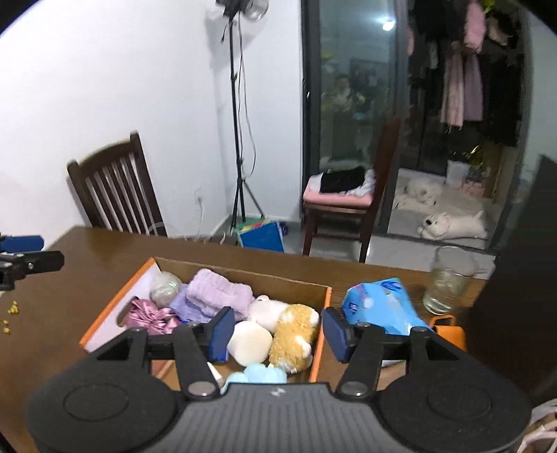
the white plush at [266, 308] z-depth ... 369 mm
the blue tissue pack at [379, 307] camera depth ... 349 mm
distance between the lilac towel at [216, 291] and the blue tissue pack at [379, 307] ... 241 mm
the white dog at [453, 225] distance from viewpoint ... 1724 mm
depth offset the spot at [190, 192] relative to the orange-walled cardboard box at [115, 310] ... 1130 mm
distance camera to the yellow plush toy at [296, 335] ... 329 mm
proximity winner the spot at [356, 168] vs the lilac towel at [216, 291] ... the lilac towel at [216, 291]
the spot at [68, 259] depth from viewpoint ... 556 mm
